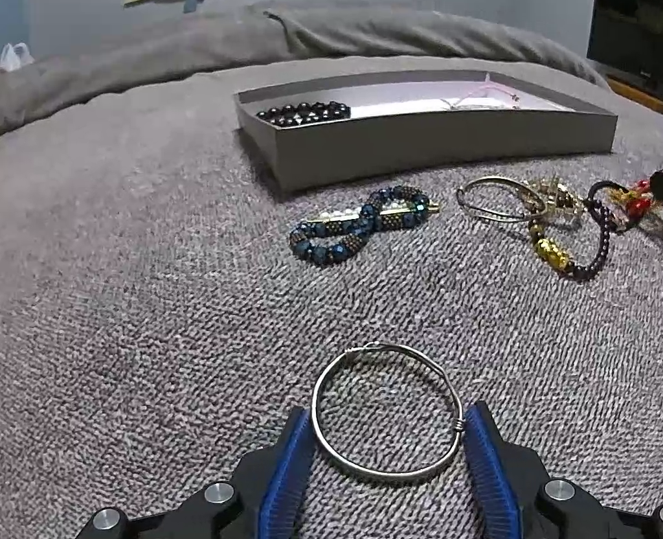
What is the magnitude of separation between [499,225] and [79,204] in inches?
11.42

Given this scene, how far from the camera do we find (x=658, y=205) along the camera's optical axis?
0.20 m

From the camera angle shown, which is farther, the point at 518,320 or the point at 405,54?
the point at 405,54

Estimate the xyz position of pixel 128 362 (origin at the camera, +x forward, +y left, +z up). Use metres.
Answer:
(0.128, 0.074, -0.031)

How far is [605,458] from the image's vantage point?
0.10 m

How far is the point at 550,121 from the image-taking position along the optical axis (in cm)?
24.3

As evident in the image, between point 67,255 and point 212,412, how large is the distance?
5.51 inches

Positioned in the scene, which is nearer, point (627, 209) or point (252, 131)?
point (627, 209)

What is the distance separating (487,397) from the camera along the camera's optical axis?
0.12 m

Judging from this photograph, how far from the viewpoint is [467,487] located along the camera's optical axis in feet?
0.33

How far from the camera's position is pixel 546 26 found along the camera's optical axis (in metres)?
1.78

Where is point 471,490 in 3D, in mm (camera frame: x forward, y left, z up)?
(100, -40, -65)

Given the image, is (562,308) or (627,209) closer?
(562,308)

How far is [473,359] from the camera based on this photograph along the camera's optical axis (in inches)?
5.27

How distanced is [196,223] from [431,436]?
15.2cm

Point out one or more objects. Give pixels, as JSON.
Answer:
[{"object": "silver ring bangle", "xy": [388, 411]}, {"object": "blue bead bracelet", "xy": [356, 227]}]

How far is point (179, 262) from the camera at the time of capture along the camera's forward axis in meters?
0.17

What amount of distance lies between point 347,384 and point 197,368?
0.05 m
